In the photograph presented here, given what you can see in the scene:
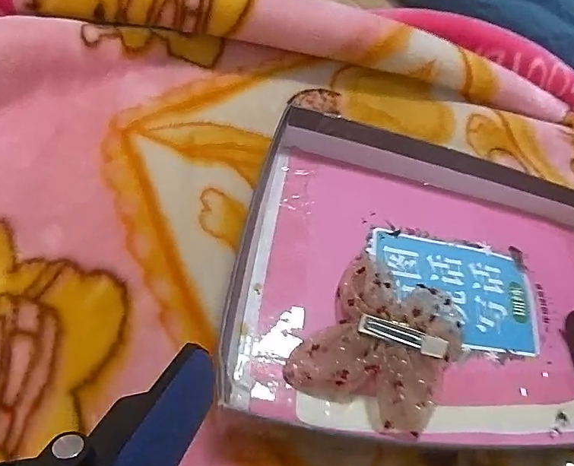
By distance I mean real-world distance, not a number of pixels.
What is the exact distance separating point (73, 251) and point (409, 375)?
206mm

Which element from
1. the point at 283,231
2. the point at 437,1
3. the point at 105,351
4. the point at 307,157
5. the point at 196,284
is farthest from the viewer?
the point at 437,1

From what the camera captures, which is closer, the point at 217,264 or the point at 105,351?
the point at 105,351

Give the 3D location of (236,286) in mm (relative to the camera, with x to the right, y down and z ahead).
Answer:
(-27, 28, 242)

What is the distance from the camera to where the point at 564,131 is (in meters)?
0.453

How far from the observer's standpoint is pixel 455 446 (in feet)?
0.641

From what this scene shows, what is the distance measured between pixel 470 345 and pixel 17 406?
0.269 m

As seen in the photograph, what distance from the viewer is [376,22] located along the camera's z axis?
0.416 meters

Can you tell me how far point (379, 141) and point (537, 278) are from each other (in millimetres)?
165

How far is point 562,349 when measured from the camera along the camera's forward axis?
0.286m

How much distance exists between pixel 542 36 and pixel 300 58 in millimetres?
319

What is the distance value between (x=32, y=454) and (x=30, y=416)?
0.020 m

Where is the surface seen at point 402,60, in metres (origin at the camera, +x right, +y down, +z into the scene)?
(0.108, -0.170, 0.428)

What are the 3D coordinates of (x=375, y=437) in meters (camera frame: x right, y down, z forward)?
(0.036, 0.092, 0.194)

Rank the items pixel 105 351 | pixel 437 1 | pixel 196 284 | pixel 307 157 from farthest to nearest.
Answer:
1. pixel 437 1
2. pixel 307 157
3. pixel 196 284
4. pixel 105 351

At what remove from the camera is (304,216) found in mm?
322

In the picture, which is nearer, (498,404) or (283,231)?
(498,404)

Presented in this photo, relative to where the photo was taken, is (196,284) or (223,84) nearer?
(196,284)

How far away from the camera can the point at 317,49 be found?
418 mm

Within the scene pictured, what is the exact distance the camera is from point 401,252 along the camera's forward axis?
0.316 metres

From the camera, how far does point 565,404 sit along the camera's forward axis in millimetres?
257

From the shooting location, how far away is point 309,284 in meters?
0.286

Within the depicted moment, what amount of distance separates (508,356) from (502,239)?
0.357ft
